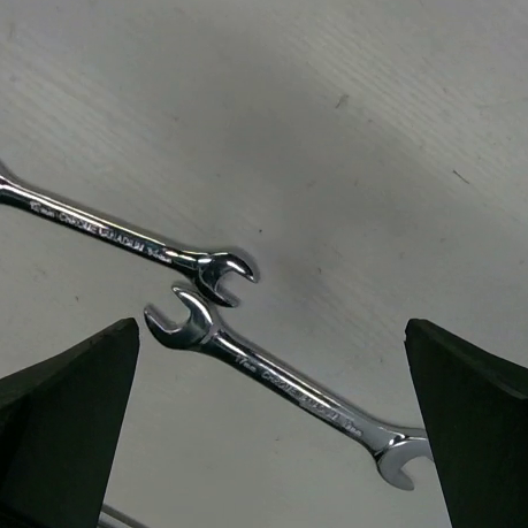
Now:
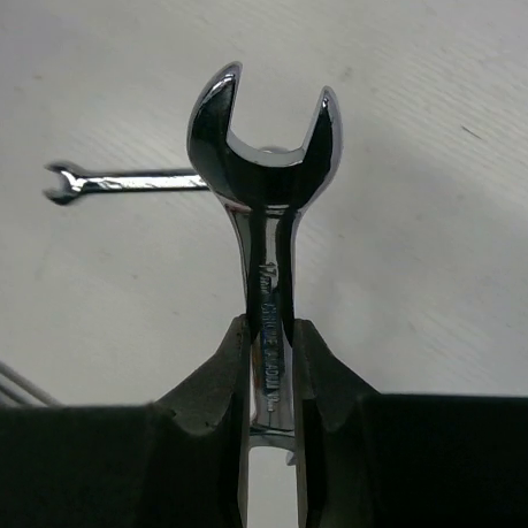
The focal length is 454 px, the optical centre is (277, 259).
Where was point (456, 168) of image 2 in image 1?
[441, 210]
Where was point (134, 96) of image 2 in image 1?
[83, 89]
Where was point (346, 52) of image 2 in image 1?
[345, 76]
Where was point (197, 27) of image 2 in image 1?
[171, 18]
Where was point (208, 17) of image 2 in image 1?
[186, 9]
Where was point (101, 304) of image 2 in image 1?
[31, 326]
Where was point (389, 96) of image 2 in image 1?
[384, 129]
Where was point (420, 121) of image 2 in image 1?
[412, 159]
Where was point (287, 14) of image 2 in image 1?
[282, 22]
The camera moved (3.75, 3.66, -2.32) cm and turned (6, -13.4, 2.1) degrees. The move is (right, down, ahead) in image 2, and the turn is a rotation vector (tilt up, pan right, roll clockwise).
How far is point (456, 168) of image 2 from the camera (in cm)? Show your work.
Match in image 1: (441, 210)
Lens distortion: small
Corrected for the turn = (441, 210) rotated by (-6, 13.4, -2.1) degrees = (572, 246)
Disparity in x = 572 − 456 = 116 px
Pixels from centre = 572 − 277 = 295 px
Depth = (focal length × move right − pixels from centre × move ahead) ÷ disparity = (454 × 3.75 − 295 × (-2.32)) ÷ 116 = (1702.5 − (-684.4)) ÷ 116 = 2386.9 ÷ 116 = 20.6 cm
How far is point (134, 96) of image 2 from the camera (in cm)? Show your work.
Match in image 1: (83, 89)
Lens distortion: small
Corrected for the turn = (83, 89) rotated by (-6, 13.4, -2.1) degrees = (198, 155)
Disparity in x = 198 − 134 = 64 px
Pixels from centre = 198 − 277 = -79 px
Depth = (focal length × move right − pixels from centre × move ahead) ÷ disparity = (454 × 3.75 − (-79) × (-2.32)) ÷ 64 = (1702.5 − 183.28) ÷ 64 = 1519.22 ÷ 64 = 23.7 cm
